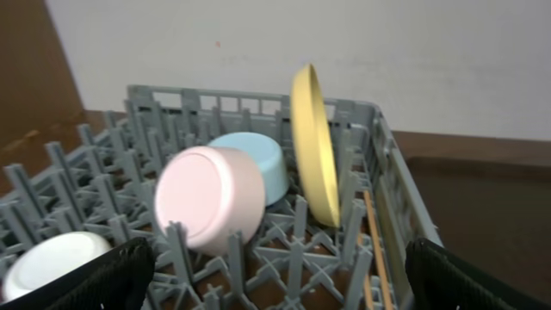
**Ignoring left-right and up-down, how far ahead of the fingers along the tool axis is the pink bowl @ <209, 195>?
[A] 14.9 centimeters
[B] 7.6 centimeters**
A

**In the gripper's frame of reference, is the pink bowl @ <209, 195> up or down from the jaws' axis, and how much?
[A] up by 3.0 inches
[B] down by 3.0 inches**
B

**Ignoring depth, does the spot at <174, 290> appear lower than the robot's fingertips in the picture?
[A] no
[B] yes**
B

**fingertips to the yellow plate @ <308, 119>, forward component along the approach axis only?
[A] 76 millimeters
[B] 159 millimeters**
B

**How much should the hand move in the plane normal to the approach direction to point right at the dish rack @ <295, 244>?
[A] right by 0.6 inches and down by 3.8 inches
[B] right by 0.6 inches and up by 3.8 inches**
A

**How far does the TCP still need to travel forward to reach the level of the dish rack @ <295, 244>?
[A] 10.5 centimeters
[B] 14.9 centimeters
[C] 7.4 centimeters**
A

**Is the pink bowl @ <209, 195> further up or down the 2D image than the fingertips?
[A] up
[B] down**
A

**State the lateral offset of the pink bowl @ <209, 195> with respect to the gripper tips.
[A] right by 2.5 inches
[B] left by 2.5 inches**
B

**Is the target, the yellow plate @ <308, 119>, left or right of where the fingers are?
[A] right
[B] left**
A

